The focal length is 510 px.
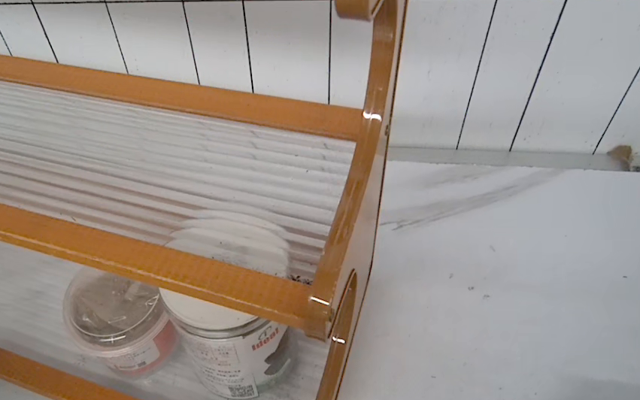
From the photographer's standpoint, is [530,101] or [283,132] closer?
[283,132]

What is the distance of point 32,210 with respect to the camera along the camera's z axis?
29.9 centimetres

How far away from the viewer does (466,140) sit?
0.56 metres

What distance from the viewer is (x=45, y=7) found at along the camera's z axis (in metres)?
0.49

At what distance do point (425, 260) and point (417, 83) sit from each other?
0.17 meters

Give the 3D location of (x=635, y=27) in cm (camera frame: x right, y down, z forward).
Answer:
(25.0, -12.5, 46.7)

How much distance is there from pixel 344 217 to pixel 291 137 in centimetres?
9.8

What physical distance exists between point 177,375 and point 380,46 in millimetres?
268

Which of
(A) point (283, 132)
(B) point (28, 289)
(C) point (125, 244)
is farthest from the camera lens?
(B) point (28, 289)

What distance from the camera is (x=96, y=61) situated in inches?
20.75

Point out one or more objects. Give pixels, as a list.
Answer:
- shelf [54,147]

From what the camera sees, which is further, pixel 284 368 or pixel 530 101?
pixel 530 101

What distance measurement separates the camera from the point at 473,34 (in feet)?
1.58

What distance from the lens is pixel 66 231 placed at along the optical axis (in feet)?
0.89

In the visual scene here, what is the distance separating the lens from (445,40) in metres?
0.49

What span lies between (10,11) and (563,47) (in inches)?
20.42

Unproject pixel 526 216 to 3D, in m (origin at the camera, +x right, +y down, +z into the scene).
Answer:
(0.182, 0.017, 0.487)

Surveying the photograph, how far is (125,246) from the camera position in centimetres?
26.4
